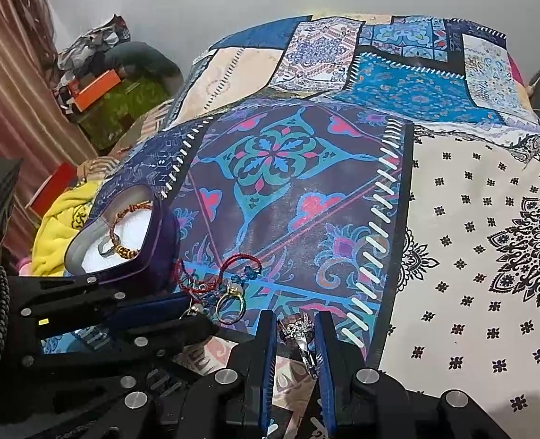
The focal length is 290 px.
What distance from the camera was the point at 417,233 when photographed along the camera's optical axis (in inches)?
6.39

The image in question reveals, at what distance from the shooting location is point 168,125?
560 mm

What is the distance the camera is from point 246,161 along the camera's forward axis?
23.9 cm

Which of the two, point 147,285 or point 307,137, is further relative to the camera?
point 307,137

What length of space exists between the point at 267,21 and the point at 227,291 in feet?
4.857

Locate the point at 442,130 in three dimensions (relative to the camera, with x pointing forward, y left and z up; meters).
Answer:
(0.219, -0.152, 0.084)

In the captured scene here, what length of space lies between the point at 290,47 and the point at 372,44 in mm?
191

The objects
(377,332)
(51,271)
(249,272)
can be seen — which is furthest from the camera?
(51,271)

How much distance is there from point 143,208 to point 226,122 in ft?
0.407

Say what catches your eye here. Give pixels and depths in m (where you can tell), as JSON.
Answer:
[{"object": "silver ring", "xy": [302, 338]}, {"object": "patchwork bedspread", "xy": [511, 244], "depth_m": 0.122}]

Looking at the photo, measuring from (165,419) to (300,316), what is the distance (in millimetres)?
104

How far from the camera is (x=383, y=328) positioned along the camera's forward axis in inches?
5.39

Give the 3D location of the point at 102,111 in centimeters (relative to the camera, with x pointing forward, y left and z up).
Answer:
(137.7, 95.0, 63.2)

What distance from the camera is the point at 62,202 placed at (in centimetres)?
51.6

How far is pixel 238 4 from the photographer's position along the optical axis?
46.57 inches

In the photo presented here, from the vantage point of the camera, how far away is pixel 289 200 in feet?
0.664

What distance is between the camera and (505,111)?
1.109 feet

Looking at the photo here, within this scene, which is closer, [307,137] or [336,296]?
[336,296]
